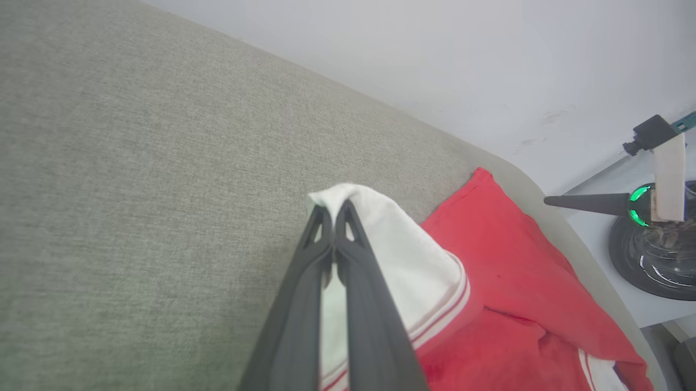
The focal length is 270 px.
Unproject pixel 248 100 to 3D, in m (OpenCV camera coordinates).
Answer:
(-0.085, -0.075, 0.230)

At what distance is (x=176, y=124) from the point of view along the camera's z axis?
17.4 centimetres

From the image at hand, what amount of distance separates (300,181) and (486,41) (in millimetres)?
568

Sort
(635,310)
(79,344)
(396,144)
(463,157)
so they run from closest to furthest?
1. (79,344)
2. (396,144)
3. (463,157)
4. (635,310)

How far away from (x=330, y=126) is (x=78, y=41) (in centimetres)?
20.3

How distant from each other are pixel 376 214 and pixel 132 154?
0.14 meters

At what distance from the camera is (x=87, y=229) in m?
0.11

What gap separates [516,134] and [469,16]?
42.5 centimetres

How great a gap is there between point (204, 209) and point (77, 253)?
2.19 inches

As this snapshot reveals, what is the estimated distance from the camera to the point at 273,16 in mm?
448

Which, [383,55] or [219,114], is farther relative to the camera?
[383,55]

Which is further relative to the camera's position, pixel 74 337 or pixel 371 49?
pixel 371 49

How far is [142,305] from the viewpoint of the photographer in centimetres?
11.0

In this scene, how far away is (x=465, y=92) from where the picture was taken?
63.6cm

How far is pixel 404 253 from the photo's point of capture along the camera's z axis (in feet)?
0.44

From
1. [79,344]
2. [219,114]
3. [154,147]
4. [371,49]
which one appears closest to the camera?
[79,344]

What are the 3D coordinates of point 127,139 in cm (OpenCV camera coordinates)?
(-12.6, -2.7, 14.9)

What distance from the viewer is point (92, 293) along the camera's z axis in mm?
103

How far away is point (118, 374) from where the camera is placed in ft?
0.31

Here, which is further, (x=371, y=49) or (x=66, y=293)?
(x=371, y=49)

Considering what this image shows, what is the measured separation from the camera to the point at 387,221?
127mm

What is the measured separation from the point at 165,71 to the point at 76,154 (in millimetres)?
103

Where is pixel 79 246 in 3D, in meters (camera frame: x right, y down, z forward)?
(-0.115, 0.026, 0.109)
